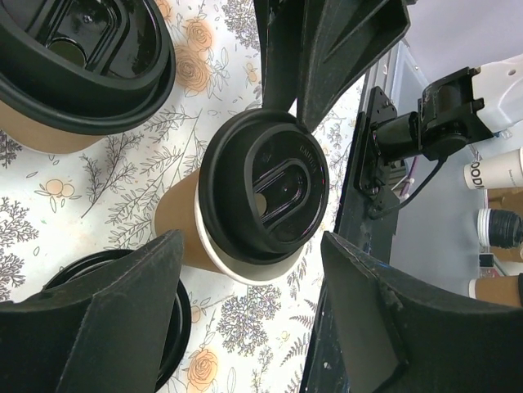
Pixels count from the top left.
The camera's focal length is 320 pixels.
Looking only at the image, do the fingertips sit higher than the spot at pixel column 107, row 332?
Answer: yes
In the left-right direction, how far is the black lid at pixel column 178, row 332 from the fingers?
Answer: left 5cm
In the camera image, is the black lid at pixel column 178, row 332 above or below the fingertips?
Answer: below
